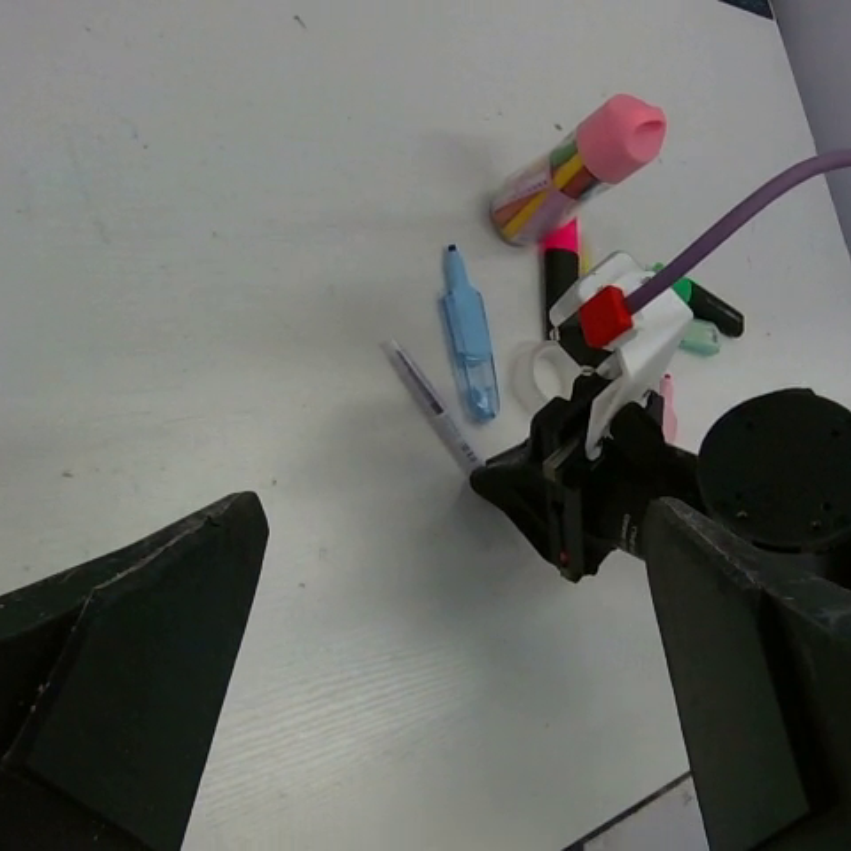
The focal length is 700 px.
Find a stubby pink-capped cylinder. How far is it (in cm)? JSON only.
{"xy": [617, 140], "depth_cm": 38.3}
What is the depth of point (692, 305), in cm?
56.2
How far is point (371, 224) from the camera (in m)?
0.429
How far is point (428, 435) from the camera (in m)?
0.420
